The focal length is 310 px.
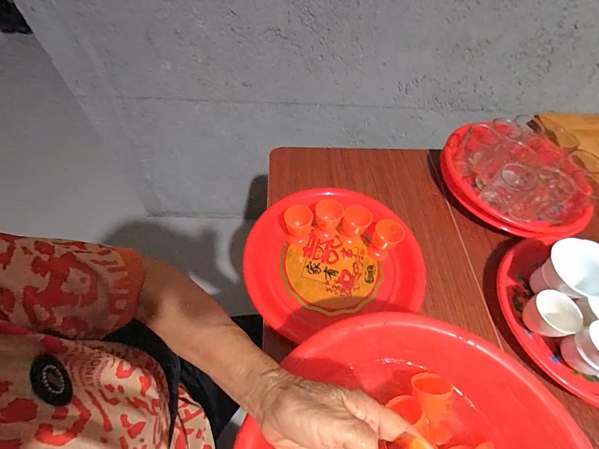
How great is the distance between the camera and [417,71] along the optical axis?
2.304ft

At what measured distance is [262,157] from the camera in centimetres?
92.6

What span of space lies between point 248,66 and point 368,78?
0.898ft

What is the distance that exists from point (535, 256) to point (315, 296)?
0.35m

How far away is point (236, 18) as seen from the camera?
0.62 metres

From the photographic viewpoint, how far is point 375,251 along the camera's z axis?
0.49m

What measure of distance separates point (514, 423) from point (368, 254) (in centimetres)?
25.7

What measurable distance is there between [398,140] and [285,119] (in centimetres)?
32.3

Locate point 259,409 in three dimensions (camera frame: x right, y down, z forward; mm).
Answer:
(-31, 147, 246)

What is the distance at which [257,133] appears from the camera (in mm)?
853

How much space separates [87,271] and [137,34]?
1.975ft

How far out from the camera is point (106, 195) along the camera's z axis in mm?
1006

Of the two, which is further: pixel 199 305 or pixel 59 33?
pixel 59 33

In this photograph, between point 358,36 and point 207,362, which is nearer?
point 207,362

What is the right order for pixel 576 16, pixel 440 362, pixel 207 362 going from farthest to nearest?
1. pixel 576 16
2. pixel 440 362
3. pixel 207 362

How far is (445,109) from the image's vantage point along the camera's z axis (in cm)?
78.5

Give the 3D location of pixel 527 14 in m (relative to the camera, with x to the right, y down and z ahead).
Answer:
(0.440, -0.406, 0.597)

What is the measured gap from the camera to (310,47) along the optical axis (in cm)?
65.4

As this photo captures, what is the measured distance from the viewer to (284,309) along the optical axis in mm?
423

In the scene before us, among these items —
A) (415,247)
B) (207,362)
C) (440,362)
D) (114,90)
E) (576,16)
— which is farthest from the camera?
(114,90)

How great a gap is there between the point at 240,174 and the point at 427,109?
564mm

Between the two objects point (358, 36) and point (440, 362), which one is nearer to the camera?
point (440, 362)

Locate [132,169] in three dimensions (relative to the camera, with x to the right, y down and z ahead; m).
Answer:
(-0.504, -0.167, 0.933)
